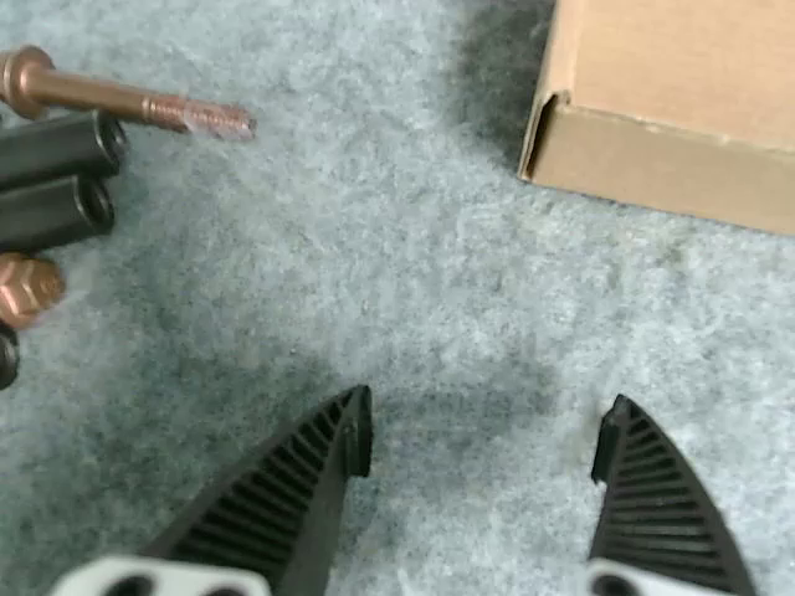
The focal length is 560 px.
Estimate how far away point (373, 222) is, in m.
0.149
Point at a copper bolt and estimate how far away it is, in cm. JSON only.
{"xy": [31, 282], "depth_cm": 13.8}
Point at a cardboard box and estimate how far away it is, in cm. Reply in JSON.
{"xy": [663, 104], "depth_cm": 15.2}
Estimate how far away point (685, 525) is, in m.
0.084
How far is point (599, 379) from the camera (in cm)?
13.7
